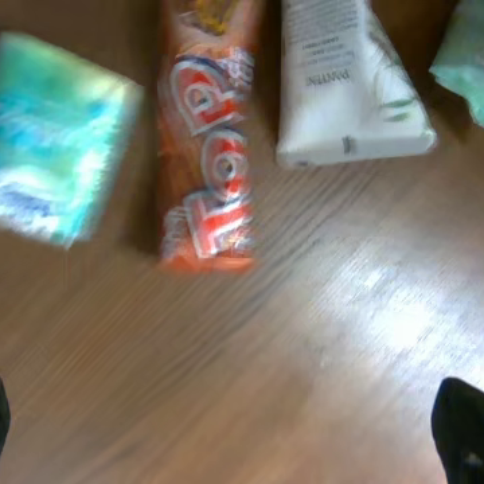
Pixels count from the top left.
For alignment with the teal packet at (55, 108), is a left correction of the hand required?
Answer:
Yes.
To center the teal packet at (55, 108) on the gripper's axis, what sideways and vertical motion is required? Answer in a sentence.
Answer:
In the tool frame, pointing the fingers straight at the teal packet at (55, 108) calls for a shift of 7.0 cm left and 4.5 cm up.
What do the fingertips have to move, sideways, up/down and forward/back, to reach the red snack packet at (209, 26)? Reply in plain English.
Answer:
0.5 cm left, 7.8 cm up and 15.5 cm forward, relative to the hand.
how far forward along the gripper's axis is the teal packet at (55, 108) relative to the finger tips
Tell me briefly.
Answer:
About 12.0 cm.
